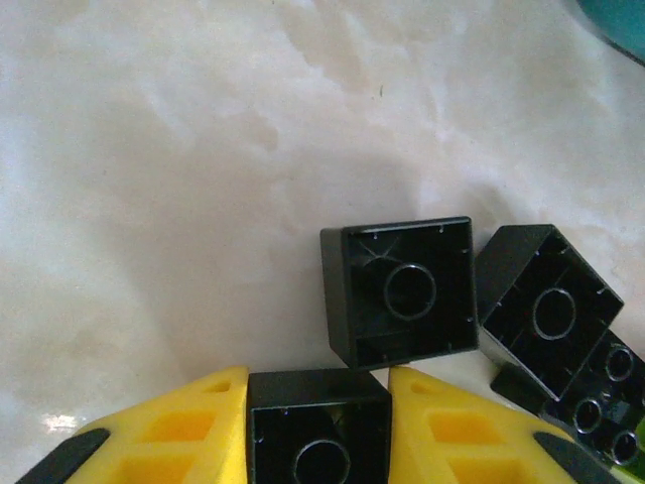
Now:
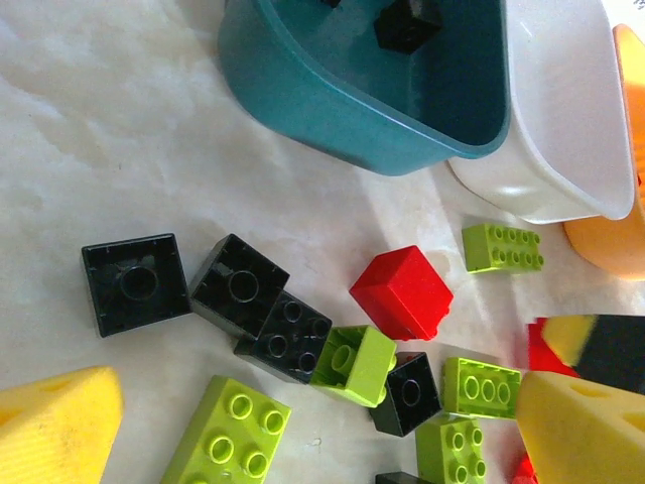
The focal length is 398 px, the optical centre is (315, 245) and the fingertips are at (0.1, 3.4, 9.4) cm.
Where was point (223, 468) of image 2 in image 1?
out of view
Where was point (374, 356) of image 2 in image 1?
out of view
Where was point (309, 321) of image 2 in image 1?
[634, 379]
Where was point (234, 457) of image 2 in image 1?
out of view
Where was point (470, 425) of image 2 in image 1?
out of view
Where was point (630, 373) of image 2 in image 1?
out of view
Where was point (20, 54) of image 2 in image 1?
out of view
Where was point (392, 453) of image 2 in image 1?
out of view
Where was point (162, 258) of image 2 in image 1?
[439, 252]
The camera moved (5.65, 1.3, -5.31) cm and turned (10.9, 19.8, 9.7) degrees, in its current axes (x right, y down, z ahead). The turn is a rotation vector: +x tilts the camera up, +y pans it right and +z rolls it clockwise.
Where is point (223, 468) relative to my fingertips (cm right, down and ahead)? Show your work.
Match in image 1: out of view, so can't triangulate
Depth ≈ 14.5 cm
Right of the camera = (x - centre x) * depth / focal length = (223 - 315) * 14.5 / 398 = -3.4 cm
Down from the camera = (y - centre y) * depth / focal length = (468 - 245) * 14.5 / 398 = 8.1 cm
Offset = (right, down, depth) - fingertips = (-3.4, 8.1, 14.5) - (0.1, 3.4, 9.4) = (-3.5, 4.7, 5.1) cm
If I closed now, would that point be between the fingertips? no
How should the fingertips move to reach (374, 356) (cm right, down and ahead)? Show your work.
Match in image 1: out of view, so can't triangulate
Depth ≈ 17.9 cm
Right of the camera = (x - centre x) * depth / focal length = (374 - 315) * 17.9 / 398 = 2.7 cm
Down from the camera = (y - centre y) * depth / focal length = (356 - 245) * 17.9 / 398 = 5.0 cm
Offset = (right, down, depth) - fingertips = (2.7, 5.0, 17.9) - (0.1, 3.4, 9.4) = (2.6, 1.6, 8.5) cm
If I closed now, would that point be between the fingertips? no
